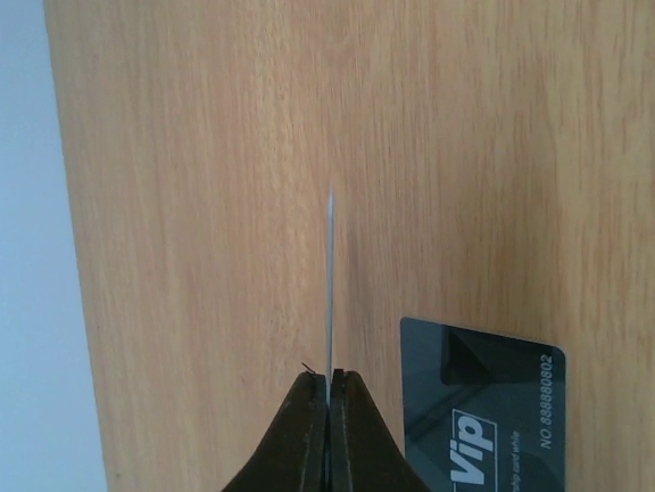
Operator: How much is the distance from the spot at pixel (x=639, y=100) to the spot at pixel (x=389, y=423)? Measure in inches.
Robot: 5.0
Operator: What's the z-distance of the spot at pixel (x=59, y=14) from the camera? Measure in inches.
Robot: 14.4
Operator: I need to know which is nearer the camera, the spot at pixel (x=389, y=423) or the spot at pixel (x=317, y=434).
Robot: spot at pixel (x=317, y=434)
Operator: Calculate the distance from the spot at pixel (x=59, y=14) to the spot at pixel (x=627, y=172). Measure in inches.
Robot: 17.0
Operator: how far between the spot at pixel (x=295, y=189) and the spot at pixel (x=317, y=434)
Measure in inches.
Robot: 5.0
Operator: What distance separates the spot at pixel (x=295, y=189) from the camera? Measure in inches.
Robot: 7.3
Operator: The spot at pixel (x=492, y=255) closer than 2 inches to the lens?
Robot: no
